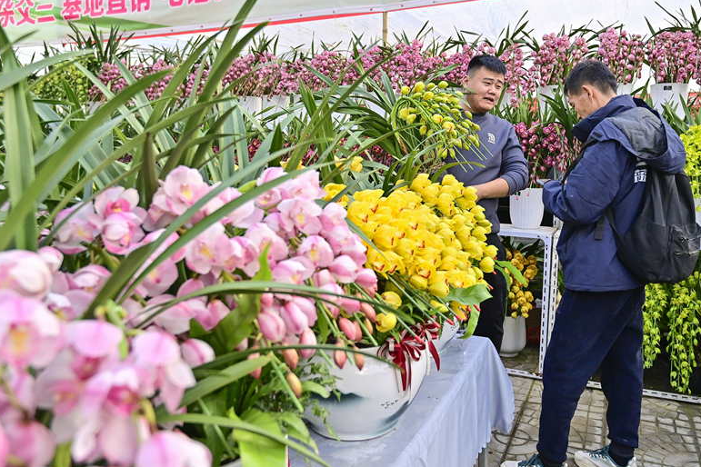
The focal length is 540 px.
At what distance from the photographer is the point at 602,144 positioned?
155 cm

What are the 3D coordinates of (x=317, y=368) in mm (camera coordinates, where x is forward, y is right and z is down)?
(559, -34, 141)

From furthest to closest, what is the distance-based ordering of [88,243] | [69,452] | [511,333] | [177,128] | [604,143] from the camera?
1. [511,333]
2. [604,143]
3. [177,128]
4. [88,243]
5. [69,452]

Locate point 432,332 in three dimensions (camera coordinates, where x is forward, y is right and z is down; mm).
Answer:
(810, 124, 149)

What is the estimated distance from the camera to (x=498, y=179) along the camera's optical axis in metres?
2.04

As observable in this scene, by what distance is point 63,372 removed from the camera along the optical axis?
281mm

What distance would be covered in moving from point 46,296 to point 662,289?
102 inches

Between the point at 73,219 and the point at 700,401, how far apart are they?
108 inches

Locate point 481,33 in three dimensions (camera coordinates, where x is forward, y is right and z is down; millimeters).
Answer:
(3023, 739, -1131)

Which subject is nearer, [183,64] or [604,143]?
[183,64]

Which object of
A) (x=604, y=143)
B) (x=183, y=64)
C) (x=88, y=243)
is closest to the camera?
(x=88, y=243)

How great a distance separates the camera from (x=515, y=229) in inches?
102

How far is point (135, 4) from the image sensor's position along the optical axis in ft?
11.1

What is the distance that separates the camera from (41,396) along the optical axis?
0.29m

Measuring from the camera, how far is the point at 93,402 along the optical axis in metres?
0.26

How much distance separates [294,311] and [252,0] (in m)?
0.29

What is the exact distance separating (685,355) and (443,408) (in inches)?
76.7

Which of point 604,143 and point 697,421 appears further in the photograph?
point 697,421

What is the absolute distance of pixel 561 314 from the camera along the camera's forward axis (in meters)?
1.70

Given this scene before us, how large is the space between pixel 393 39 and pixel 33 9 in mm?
2464

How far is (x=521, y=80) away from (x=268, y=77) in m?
1.24

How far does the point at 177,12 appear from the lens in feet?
10.8
